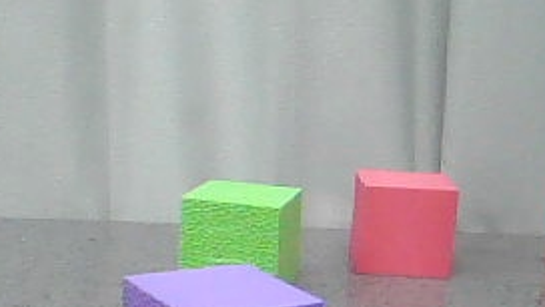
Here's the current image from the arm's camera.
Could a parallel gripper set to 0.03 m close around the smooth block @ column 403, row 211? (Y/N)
N.
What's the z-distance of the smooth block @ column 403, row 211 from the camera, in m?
It's roughly 0.634 m from the lens.
